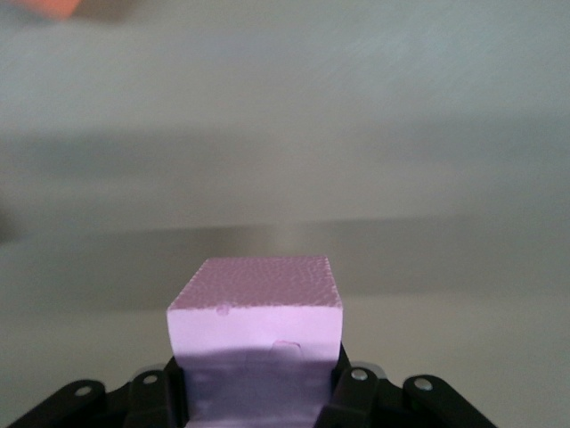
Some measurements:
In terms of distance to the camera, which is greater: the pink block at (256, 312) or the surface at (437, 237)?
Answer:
surface at (437, 237)
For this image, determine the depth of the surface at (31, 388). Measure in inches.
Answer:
11.4
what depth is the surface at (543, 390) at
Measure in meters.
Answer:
0.328
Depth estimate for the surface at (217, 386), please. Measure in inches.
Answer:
4.9
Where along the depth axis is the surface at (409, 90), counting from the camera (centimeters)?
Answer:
23.4
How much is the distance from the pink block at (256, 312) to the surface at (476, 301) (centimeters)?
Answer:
24.8
